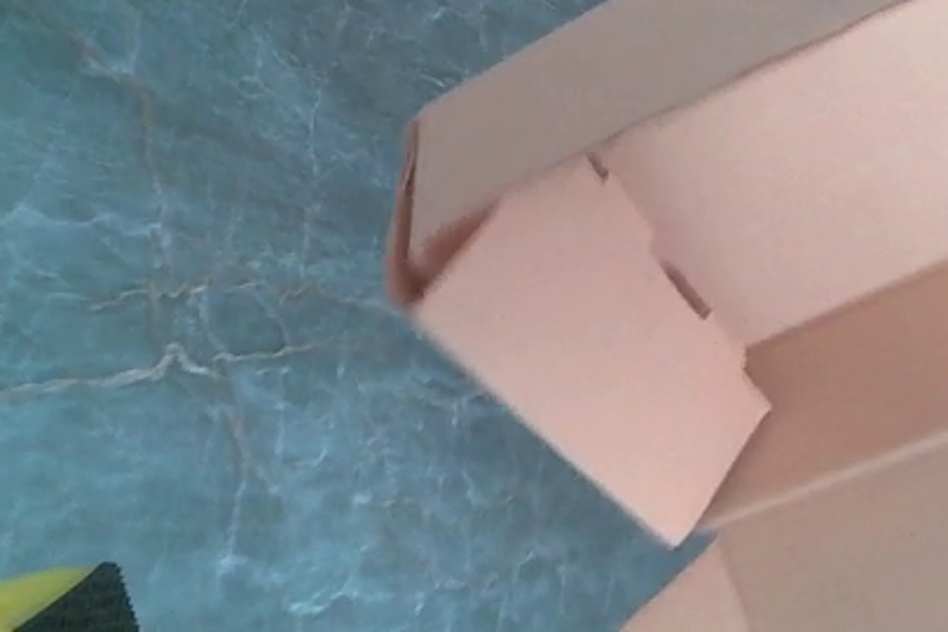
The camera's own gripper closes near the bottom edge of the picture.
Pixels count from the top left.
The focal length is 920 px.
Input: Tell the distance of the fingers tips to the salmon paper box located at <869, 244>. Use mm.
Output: 128 mm
